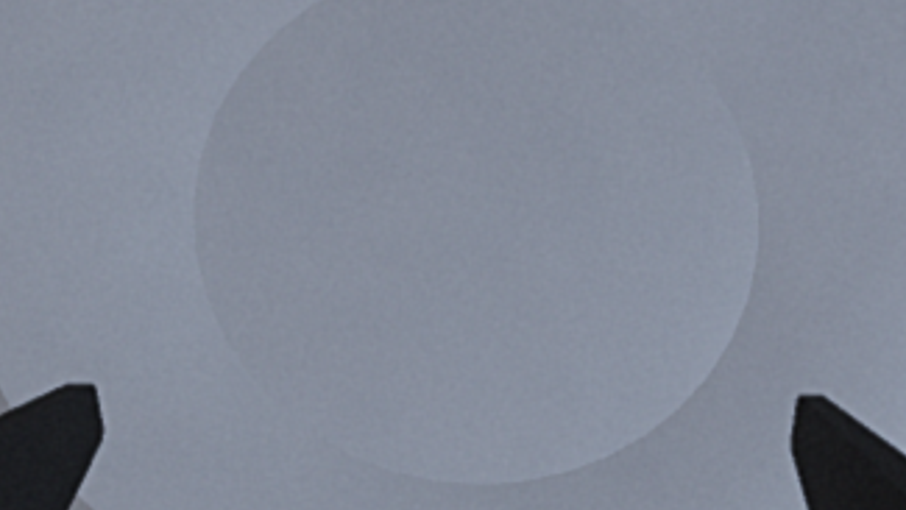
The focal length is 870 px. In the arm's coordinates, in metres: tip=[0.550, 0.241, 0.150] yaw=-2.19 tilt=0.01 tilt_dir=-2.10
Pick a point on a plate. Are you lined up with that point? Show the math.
Plate: pixel (469, 160)
Spot straight below the gripper: (474, 220)
Error right in the image ≈ 0.000 m
Error up in the image ≈ 0.014 m
Image right, in the arm's axes = (cos(yaw), sin(yaw)) = (cos(-2.19), sin(-2.19)) = (-0.580, -0.814)
Image up, in the arm's axes = (-sin(yaw), cos(yaw)) = (0.814, -0.580)
Move = error right · image right + error up · image up = 0.000 · (-0.580, -0.814) + 0.014 · (0.814, -0.580) = (0.011, -0.008) m
New position = tip + move = (0.550, 0.241) + (0.011, -0.008) = (0.561, 0.233) m
Distance to move = √(0.011² + (-0.008)²) = 0.014 m
Lined up (within 0.02 m)? 0.014 < 0.02, so yes
